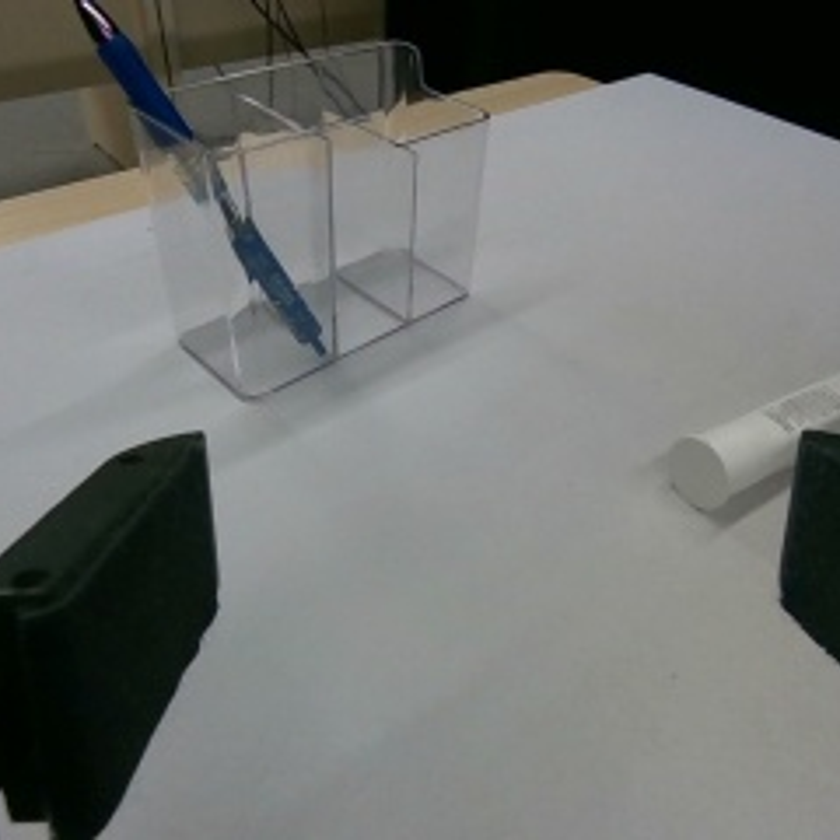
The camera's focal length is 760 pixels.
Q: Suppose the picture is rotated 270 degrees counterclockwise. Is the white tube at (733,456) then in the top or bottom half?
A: Bottom.
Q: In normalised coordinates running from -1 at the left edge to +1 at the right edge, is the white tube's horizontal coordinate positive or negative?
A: Positive.
